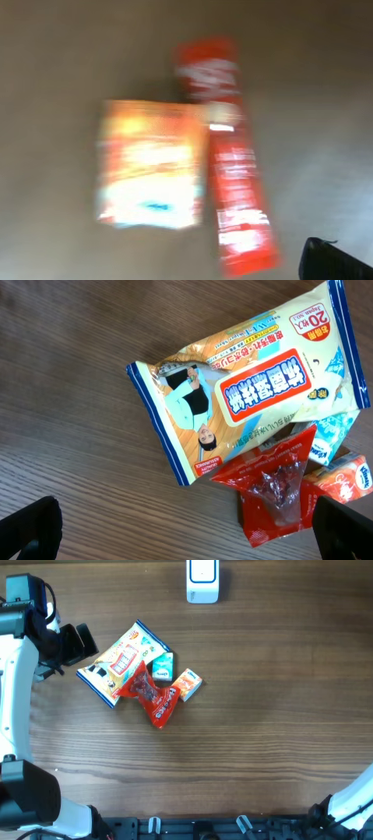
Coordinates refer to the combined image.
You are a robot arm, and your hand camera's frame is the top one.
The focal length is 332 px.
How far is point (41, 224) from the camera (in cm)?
21.6
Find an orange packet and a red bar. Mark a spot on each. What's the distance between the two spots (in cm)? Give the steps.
Orange packet: at (150, 162), depth ≈ 19.1 cm
Red bar: at (227, 169), depth ≈ 21.5 cm
Gap across the image ≈ 5.1 cm
Depth gap = 21.5 - 19.1 = 2.4 cm
Total distance = sqrt(gap across the image^2 + depth gap^2) = sqrt(5.1^2 + 2.4^2) = 5.6 cm
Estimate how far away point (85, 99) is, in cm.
22.3
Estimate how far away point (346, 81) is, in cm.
23.1
